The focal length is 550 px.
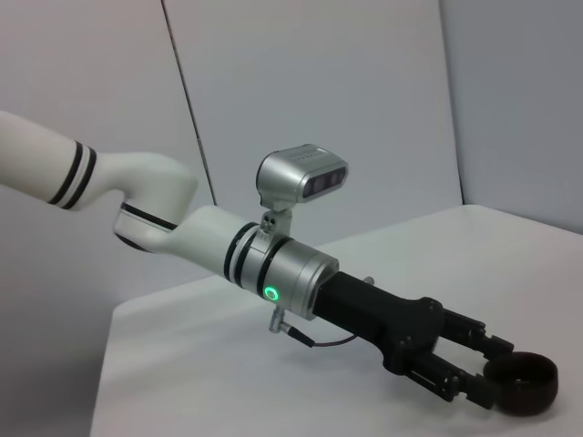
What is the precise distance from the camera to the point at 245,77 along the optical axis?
771mm

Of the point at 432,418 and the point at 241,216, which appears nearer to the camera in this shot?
the point at 432,418

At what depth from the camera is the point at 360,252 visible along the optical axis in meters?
0.80

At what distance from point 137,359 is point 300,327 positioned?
184mm

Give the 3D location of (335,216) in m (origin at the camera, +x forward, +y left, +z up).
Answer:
(0.865, -0.060, 0.006)

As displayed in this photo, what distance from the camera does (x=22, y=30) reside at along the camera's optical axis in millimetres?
679

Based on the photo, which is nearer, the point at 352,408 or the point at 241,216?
the point at 352,408

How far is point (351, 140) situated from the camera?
0.84 metres

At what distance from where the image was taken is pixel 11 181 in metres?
0.44

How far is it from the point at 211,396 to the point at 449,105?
1.946 feet

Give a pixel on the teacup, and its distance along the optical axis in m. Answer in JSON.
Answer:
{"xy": [521, 387], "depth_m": 0.404}

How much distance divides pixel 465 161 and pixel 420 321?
54.1 centimetres

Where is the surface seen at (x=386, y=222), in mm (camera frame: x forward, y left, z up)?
(894, -145, -5)

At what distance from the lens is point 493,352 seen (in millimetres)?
446

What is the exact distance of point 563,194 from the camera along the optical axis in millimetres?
719

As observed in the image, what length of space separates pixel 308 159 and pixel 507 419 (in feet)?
0.80

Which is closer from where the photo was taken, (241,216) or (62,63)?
(62,63)

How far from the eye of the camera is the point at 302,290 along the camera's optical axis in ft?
1.44
